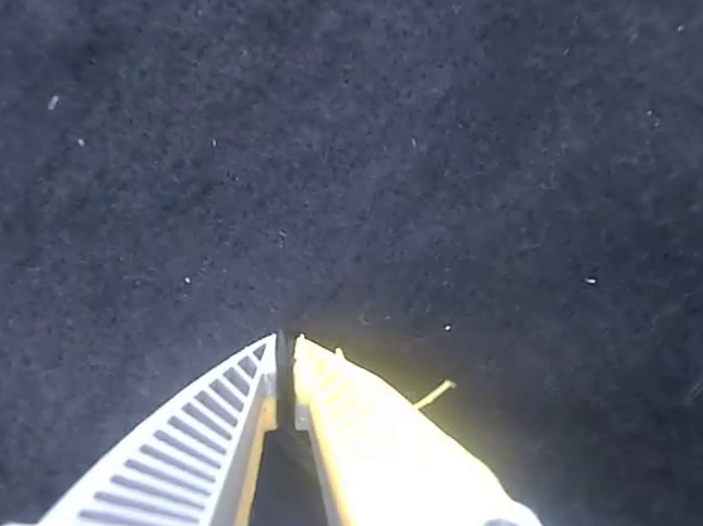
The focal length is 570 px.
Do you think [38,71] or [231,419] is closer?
[231,419]

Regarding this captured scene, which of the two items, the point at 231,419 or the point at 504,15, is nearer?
the point at 231,419

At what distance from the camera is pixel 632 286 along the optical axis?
123 mm

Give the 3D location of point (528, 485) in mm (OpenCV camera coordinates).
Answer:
(37, 46, 120)

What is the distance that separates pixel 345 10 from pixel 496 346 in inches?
3.09

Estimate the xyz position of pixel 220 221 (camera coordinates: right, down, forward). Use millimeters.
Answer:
(-28, -9, 122)

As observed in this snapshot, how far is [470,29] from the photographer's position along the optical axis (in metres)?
0.124

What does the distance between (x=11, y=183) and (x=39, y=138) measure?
1.1cm

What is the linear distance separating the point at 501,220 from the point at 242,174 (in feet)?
0.183

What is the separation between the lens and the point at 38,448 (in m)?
0.119

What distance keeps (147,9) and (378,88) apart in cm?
5.2

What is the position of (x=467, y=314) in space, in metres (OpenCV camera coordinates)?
(0.025, 0.011, 0.121)

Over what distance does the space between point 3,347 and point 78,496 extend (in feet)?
0.184

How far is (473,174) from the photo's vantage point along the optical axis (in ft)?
0.403

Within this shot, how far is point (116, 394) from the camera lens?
12.0 centimetres

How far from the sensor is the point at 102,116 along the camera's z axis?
0.122 m

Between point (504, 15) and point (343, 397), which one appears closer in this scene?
point (343, 397)

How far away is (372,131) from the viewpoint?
123mm

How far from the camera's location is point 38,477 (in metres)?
0.119

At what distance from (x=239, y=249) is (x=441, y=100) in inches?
2.11

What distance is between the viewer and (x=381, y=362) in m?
0.121
